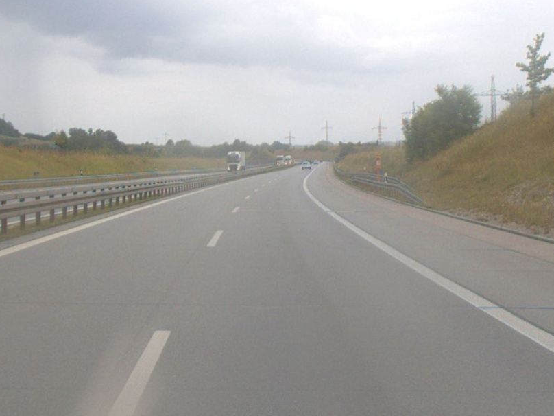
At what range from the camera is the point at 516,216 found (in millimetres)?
32554

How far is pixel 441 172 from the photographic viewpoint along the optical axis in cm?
6698

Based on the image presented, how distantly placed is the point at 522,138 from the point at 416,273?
4135cm

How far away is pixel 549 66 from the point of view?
6290 cm

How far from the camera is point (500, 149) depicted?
5839cm

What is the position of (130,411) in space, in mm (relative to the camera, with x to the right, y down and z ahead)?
(-923, 1220, 7044)

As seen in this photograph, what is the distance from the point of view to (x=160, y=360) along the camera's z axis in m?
8.96

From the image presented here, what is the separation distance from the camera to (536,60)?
63.4 m

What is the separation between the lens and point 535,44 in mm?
63522

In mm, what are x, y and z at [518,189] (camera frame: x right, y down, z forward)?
(8570, -622, 39286)

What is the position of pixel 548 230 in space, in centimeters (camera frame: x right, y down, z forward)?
(659, 53, 2682)

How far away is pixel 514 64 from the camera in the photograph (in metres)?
64.1

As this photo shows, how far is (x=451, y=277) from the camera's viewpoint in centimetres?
1619
